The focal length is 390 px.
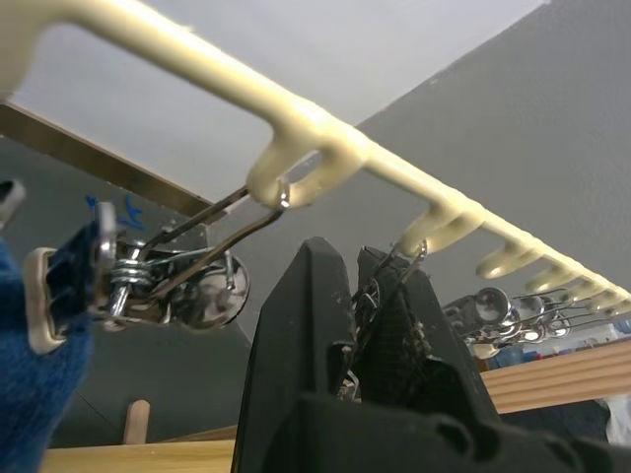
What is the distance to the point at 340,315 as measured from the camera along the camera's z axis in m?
0.069

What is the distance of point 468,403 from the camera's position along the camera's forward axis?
0.061 meters

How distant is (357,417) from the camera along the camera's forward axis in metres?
0.047

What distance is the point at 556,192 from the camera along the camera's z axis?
1.949 feet

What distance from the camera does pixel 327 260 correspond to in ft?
0.269

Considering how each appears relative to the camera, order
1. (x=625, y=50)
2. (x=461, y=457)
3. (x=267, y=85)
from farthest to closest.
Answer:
(x=625, y=50) → (x=267, y=85) → (x=461, y=457)

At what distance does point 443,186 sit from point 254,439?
0.213 feet

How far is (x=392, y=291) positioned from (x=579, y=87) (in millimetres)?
693

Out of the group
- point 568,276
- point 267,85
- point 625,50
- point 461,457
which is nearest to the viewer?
point 461,457

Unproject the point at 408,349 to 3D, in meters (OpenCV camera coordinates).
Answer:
(0.017, 0.020, 0.069)

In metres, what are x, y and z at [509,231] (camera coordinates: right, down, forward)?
(0.057, -0.002, 0.112)

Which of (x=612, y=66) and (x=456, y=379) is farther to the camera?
(x=612, y=66)

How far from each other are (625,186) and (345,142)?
61.8 cm

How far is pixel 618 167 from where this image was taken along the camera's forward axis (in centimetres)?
54.0

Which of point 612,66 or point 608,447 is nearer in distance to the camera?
point 608,447

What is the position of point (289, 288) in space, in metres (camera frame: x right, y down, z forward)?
(-0.005, 0.010, 0.079)

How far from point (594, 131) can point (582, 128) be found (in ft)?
0.056

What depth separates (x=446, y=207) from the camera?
90 millimetres

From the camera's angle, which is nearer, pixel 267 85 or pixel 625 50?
pixel 267 85

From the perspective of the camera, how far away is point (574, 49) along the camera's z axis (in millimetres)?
605

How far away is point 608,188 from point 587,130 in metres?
0.100

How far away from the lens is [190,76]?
0.211 ft

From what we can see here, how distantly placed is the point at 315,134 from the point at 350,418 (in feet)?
0.166
